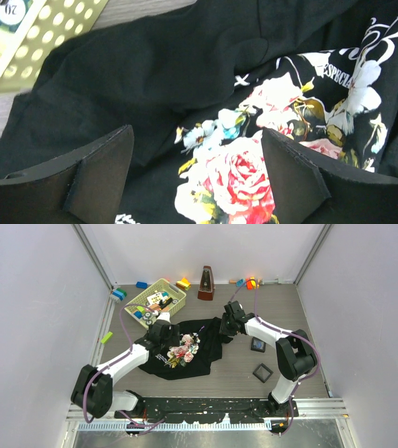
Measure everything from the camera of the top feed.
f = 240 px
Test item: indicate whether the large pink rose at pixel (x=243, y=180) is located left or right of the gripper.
Right for the large pink rose at pixel (x=243, y=180).
